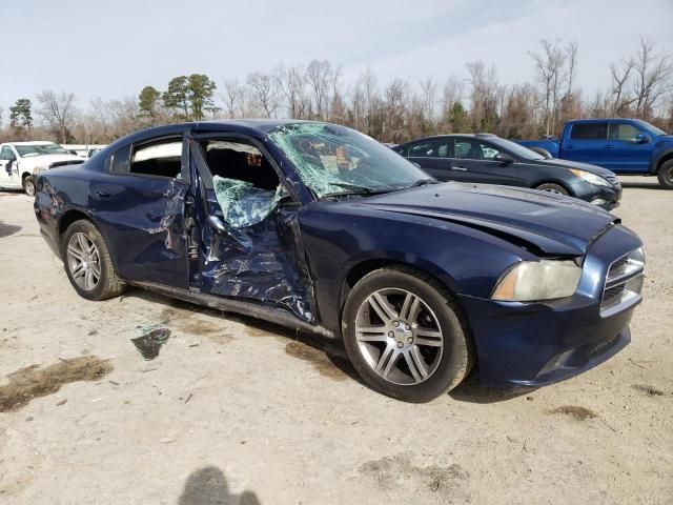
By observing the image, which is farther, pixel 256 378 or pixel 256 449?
pixel 256 378

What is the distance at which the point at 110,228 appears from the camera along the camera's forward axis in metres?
4.20

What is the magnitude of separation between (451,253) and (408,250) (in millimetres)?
220

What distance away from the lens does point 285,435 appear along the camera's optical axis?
2.55 meters

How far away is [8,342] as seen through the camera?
3.78 m

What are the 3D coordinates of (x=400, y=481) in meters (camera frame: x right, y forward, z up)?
(0.28, 2.20, -0.99)

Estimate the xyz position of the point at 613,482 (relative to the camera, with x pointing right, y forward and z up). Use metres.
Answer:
(1.17, 2.15, -0.97)

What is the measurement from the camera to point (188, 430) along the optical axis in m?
2.60

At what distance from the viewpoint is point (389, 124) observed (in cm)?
4528

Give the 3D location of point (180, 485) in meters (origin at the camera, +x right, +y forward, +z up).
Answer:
(-0.68, 2.21, -1.01)

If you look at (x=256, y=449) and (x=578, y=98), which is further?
(x=578, y=98)

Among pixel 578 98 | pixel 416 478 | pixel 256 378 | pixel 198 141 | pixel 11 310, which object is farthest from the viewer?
pixel 578 98

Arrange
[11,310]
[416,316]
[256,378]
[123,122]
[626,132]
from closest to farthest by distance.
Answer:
[416,316], [256,378], [11,310], [626,132], [123,122]

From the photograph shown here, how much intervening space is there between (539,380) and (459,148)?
276 inches

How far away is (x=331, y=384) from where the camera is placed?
120 inches

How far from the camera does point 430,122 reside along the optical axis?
44875mm

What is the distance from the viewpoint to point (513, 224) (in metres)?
2.62

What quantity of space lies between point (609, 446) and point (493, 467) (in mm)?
597

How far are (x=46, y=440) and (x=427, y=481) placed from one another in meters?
1.88

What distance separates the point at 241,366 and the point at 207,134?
1664mm

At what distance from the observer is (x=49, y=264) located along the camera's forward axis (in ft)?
20.0

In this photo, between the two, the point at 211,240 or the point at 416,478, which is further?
the point at 211,240

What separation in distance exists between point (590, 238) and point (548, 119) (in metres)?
42.5
